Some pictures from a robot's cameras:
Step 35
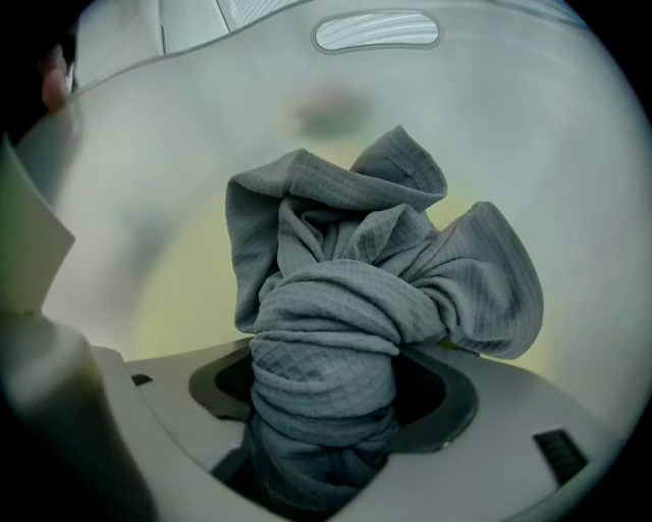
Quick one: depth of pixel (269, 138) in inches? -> 22.7 inches
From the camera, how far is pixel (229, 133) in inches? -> 27.2 inches
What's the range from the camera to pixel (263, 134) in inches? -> 23.0 inches
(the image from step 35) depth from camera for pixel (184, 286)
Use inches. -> 14.2 inches
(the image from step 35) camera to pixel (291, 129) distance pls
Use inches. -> 19.3 inches
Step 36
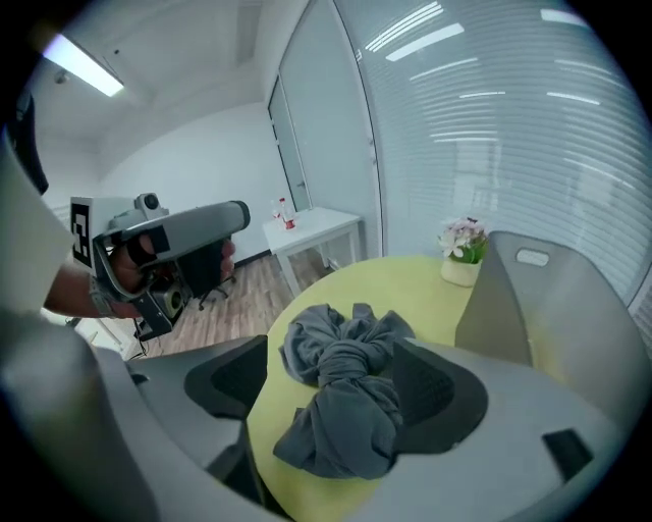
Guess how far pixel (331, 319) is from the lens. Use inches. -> 13.0 inches
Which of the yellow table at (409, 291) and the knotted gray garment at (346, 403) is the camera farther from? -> the yellow table
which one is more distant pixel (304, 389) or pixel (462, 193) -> pixel (462, 193)
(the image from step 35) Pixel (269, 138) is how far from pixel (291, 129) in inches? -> 6.4 inches
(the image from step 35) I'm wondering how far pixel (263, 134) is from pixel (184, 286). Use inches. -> 28.7 inches
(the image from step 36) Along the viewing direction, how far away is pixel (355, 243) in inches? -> 41.7 inches
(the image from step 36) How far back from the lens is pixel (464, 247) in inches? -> 13.2 inches
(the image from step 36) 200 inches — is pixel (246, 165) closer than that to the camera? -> yes
